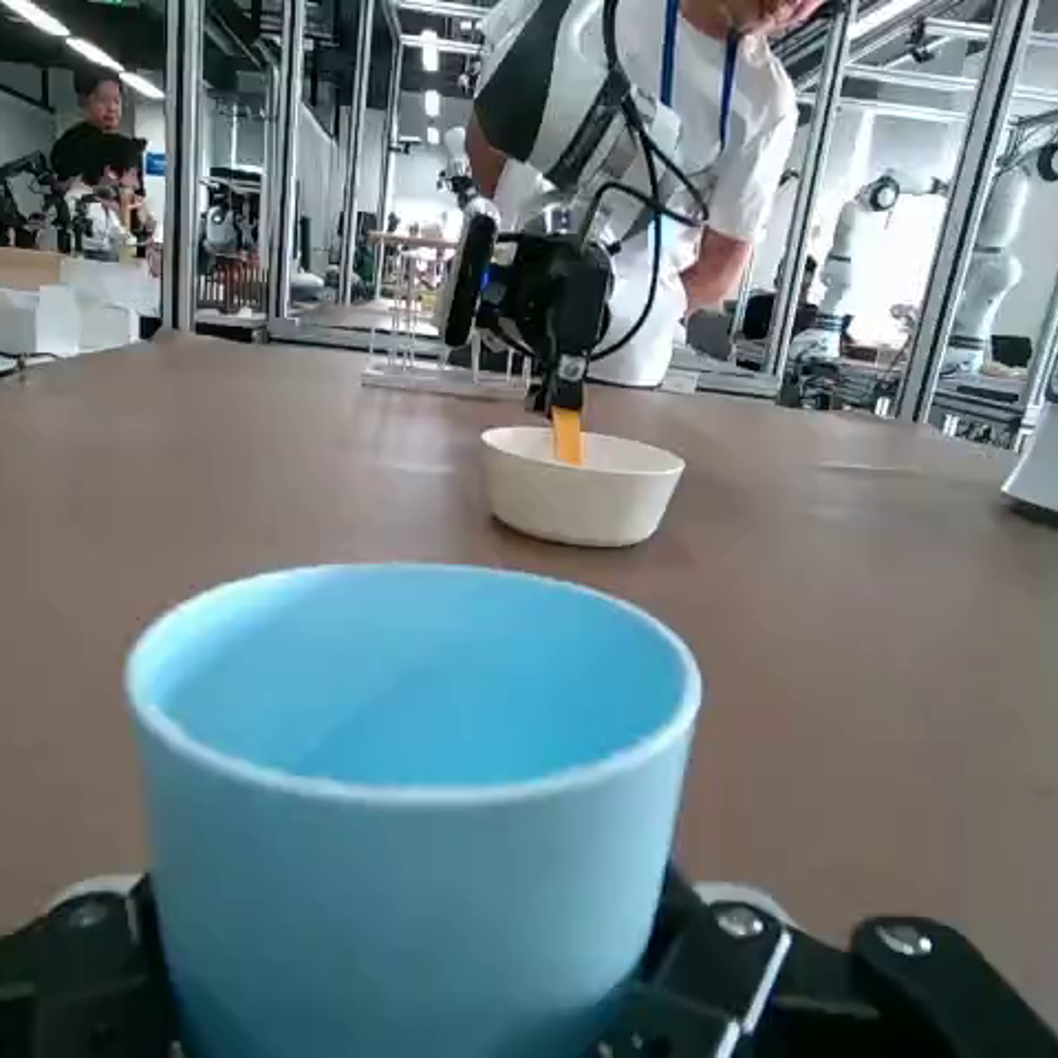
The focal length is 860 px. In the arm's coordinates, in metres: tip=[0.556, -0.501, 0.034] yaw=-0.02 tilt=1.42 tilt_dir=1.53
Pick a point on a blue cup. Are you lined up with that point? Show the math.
Blue cup: pixel (415, 770)
Going straight down, the gripper lands at: (413, 989)
Offset right in the picture ≈ -0.003 m
Offset up in the picture ≈ -0.013 m (as if seen from straight overhead; perspective puts the point's pixel above the landing spot)
Picture right, in the arm's axes = (cos(yaw), sin(yaw)) = (cos(-0.02), sin(-0.02)) = (1.000, -0.020)
Picture up, in the arm's axes = (-sin(yaw), cos(yaw)) = (0.020, 1.000)
Move = offset right × picture right + offset up × picture up = -0.003 × (1.000, -0.020) + (-0.013) × (0.020, 1.000) = (-0.003, -0.013) m
New position = tip + move = (0.556, -0.501) + (-0.003, -0.013) = (0.553, -0.514) m
Length of the move = √((-0.003)² + (-0.013)²) = 0.013 m
Lined up (within 0.02 m)? 0.013 < 0.02, so yes
